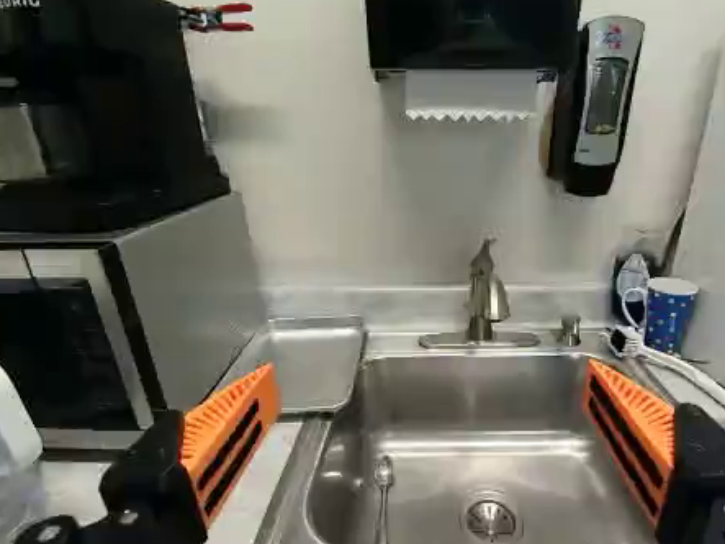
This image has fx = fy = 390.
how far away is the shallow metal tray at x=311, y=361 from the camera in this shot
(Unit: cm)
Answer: 81.4 cm
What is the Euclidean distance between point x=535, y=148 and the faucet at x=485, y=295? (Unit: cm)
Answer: 32.5 cm
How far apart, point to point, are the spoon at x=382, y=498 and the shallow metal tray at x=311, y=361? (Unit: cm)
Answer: 29.3 cm
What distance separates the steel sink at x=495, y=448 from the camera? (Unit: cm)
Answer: 77.7 cm
